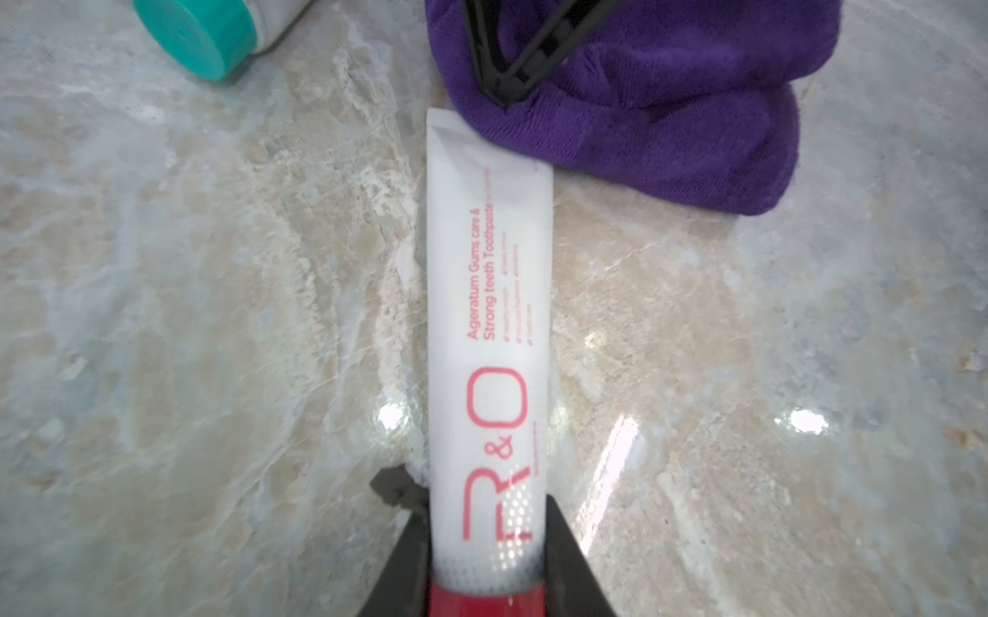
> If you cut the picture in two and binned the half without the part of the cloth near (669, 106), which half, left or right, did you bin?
left
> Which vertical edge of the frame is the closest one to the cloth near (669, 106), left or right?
right
